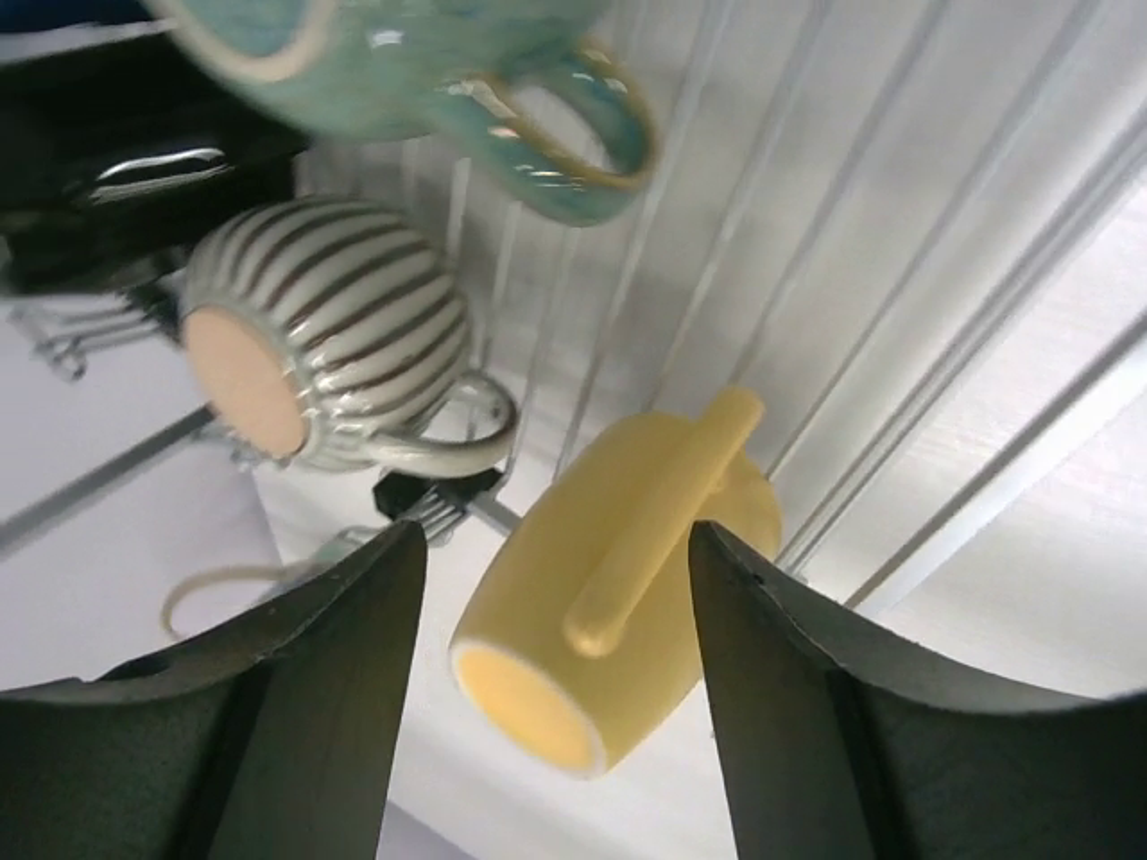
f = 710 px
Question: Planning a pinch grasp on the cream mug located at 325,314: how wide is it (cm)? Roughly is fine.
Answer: roughly 10 centimetres

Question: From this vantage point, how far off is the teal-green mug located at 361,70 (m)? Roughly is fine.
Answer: roughly 0.14 metres

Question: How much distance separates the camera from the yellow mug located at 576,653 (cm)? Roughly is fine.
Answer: roughly 18 centimetres

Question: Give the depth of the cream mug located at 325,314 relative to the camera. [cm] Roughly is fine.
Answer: roughly 22 centimetres

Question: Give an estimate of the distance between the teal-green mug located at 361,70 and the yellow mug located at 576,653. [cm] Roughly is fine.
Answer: roughly 14 centimetres

